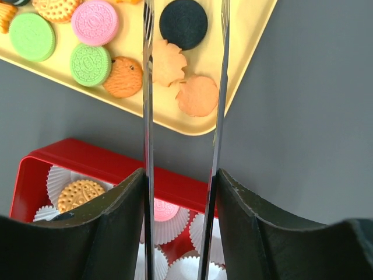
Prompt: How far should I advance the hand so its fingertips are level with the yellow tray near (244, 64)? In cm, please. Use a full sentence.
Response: Along the tool axis, the yellow tray near (244, 64) sits beyond the tool tip by 12 cm.

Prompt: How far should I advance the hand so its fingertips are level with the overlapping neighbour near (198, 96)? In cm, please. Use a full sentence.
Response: Along the tool axis, the overlapping neighbour near (198, 96) sits beyond the tool tip by 10 cm.

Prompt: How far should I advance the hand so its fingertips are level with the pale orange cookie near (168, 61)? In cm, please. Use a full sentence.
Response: Along the tool axis, the pale orange cookie near (168, 61) sits beyond the tool tip by 12 cm.

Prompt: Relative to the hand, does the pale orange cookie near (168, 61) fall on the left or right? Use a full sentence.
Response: The side of the gripper that the pale orange cookie near (168, 61) is on is the left.

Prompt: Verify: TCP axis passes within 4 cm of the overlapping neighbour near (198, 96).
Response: Yep.

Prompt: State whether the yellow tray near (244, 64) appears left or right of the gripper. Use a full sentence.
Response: To reach the yellow tray near (244, 64), the hand has to go right.

